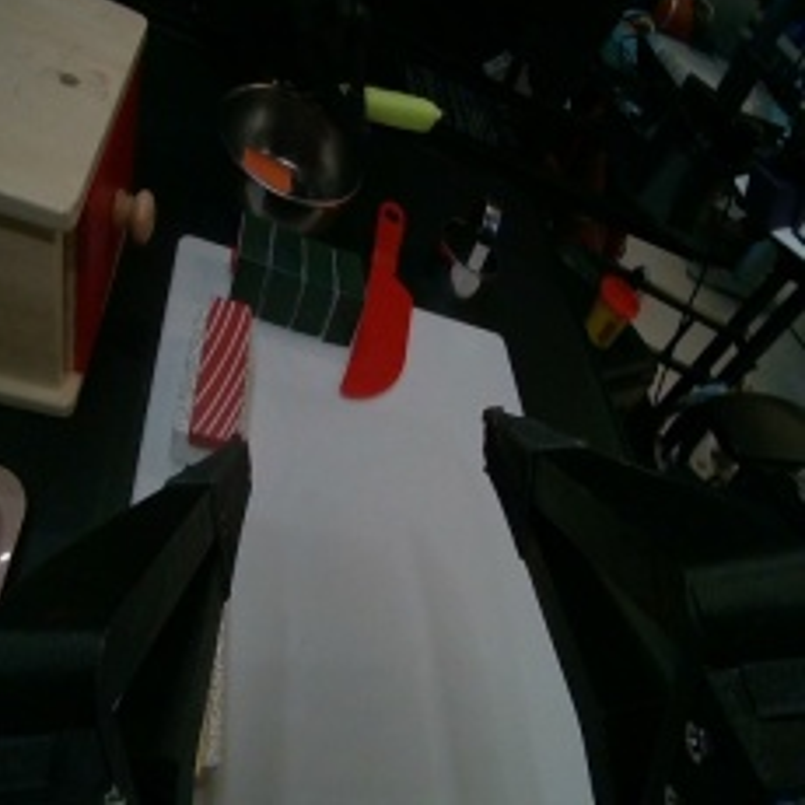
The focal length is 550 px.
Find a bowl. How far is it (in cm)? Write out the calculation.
Pixel: (299, 166)
Opposite edges: (270, 84), (320, 226)
Size in the image = √((320 - 270)² + (226 - 84)²) = 151 px
True size ≈ 11.5 cm
Depth = focal length × true size / size in the image = 550 × 11.5 / 151 = 41.9 cm
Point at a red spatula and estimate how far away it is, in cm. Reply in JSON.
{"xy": [376, 362], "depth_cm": 39.1}
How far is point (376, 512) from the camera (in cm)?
33.2
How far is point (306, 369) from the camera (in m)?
0.368
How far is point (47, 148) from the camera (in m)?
0.236
